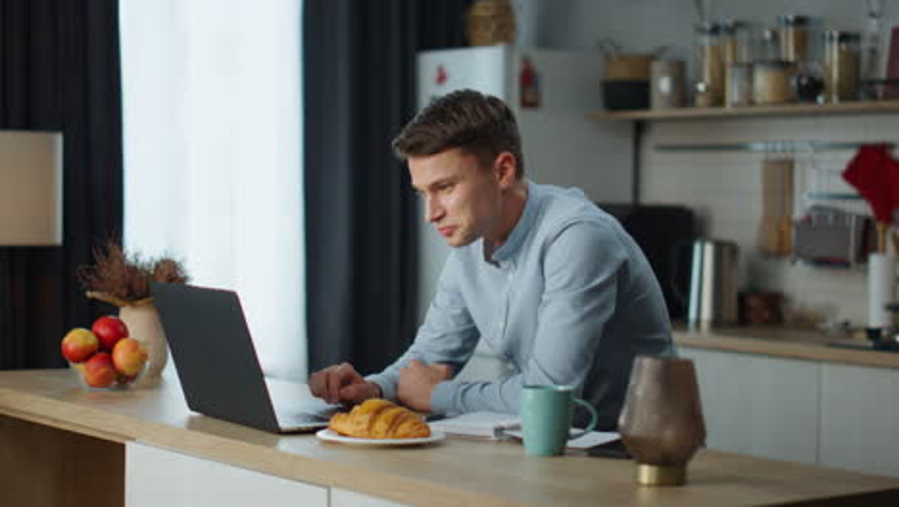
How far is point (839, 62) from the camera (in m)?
4.758
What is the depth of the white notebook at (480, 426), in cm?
242.2
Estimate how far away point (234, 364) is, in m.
2.539
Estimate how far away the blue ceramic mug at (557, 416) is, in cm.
220.3
